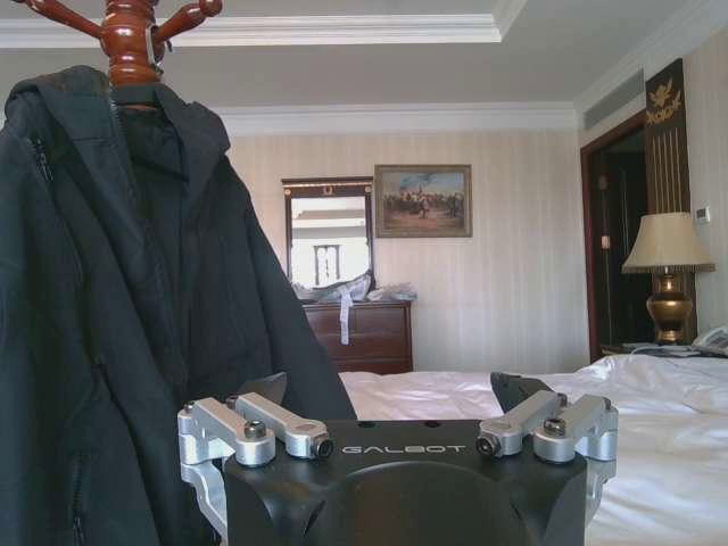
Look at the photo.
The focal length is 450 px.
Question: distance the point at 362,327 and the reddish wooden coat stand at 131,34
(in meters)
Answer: 2.69 m

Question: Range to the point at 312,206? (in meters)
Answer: 3.67 m

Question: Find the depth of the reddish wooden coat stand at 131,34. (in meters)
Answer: 0.65 m

